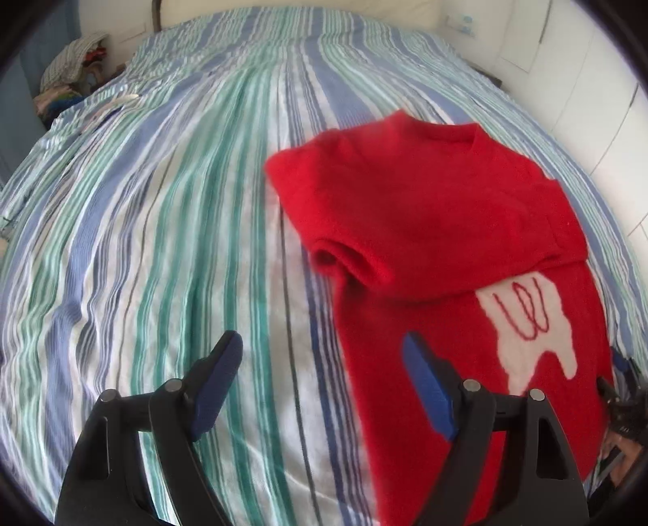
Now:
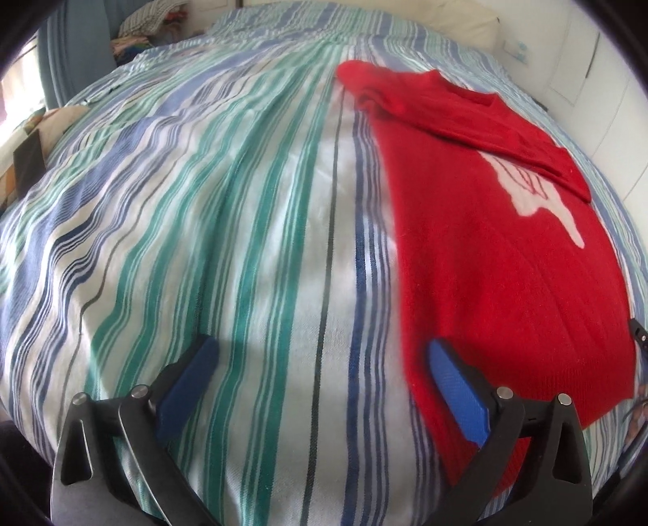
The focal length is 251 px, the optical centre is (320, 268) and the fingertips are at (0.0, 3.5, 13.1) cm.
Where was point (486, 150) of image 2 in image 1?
[484, 285]
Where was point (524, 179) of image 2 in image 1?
[526, 312]
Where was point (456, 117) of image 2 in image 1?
[446, 233]
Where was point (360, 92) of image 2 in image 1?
[314, 245]
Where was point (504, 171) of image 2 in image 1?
[504, 320]
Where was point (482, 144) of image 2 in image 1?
[482, 279]
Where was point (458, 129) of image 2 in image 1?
[452, 267]
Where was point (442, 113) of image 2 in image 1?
[430, 236]
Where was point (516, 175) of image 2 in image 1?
[517, 314]
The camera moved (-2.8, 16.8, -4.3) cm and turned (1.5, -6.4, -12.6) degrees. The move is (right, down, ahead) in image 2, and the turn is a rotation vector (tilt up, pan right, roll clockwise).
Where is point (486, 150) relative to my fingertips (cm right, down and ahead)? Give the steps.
Match in image 1: (484, 285)
Lens distortion: too large to triangulate
Depth by eye ≈ 18.8 cm
Right of the camera ≈ 16.5 cm
Down from the camera ≈ -11.7 cm
From the fingertips = (right, down, depth) - fingertips = (16.5, -11.7, 18.8) - (0.0, 3.5, 13.1) = (16.5, -15.2, 5.7) cm
Between the fingers? no
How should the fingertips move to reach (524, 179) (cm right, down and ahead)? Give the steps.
Match in image 1: (526, 312)
Lens distortion: too large to triangulate
Depth by eye ≈ 17.5 cm
Right of the camera ≈ 20.3 cm
Down from the camera ≈ -8.8 cm
From the fingertips = (right, down, depth) - fingertips = (20.3, -8.8, 17.5) - (0.0, 3.5, 13.1) = (20.3, -12.3, 4.4) cm
Between the fingers? no
